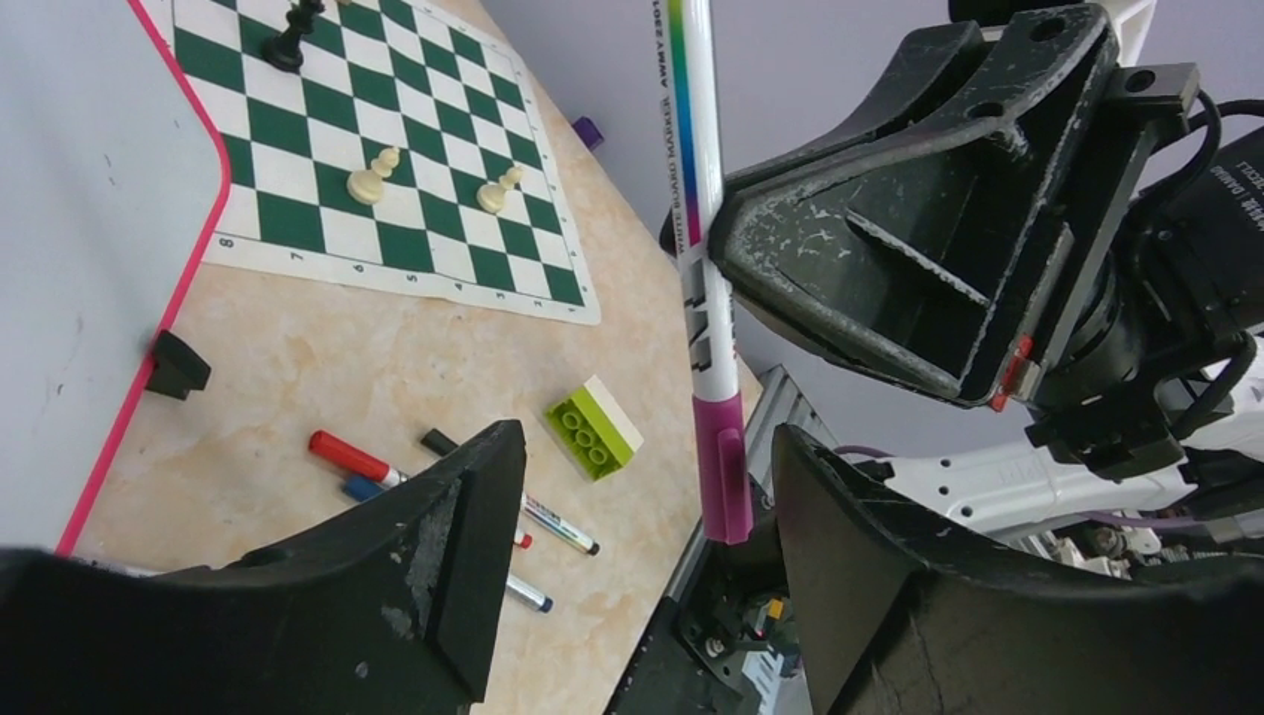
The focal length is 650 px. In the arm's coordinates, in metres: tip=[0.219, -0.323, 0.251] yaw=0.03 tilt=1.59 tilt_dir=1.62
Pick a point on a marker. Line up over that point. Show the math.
Marker: at (722, 435)
Where the gripper would land: (642, 441)
Offset right in the picture ≈ 0.007 m
Offset up in the picture ≈ -0.005 m
Picture right, in the arm's axes = (cos(yaw), sin(yaw)) = (cos(0.03), sin(0.03)) = (1.000, 0.030)
Picture up, in the arm's axes = (-sin(yaw), cos(yaw)) = (-0.030, 1.000)
Move = offset right * picture right + offset up * picture up = 0.007 * (1.000, 0.030) + (-0.005) * (-0.030, 1.000) = (0.007, -0.005) m
Goal = tip + move = (0.219, -0.323) + (0.007, -0.005) = (0.226, -0.328) m
Length of the move = sqrt(0.007^2 + (-0.005)^2) = 0.009 m
Lined up to begin with (within 0.02 m)? 0.009 < 0.02, so yes
